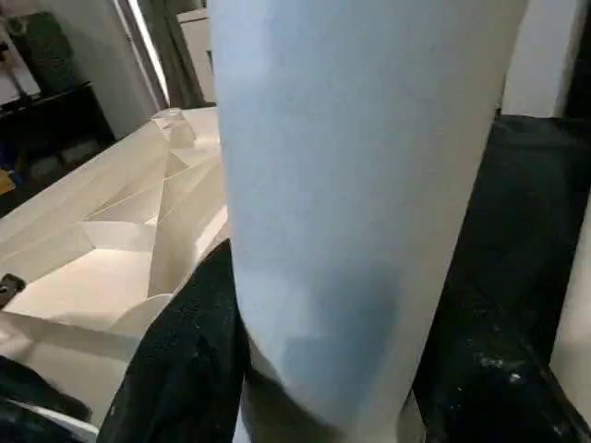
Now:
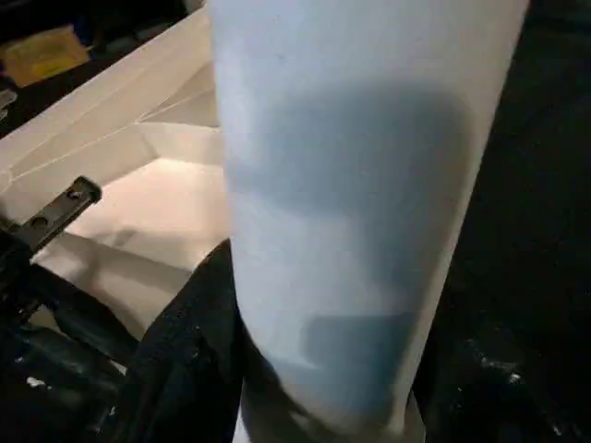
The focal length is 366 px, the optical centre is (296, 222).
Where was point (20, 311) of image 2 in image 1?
out of view
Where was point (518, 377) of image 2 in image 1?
on the gripper
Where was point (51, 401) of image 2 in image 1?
out of view
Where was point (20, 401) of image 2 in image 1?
out of view
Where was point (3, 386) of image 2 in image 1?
out of view
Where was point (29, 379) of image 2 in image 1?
out of view
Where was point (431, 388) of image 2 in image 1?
on the gripper
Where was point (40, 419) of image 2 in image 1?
out of view
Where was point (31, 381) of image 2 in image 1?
out of view
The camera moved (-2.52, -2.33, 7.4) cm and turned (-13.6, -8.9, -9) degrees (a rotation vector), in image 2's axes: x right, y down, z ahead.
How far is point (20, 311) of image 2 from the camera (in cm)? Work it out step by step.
Same point in image 1: out of view, so can't triangulate
Depth ~ 16.9 cm
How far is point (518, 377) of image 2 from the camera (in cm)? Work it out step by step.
Same point in image 1: it moves with the camera, so can't triangulate
Depth ~ 5.6 cm
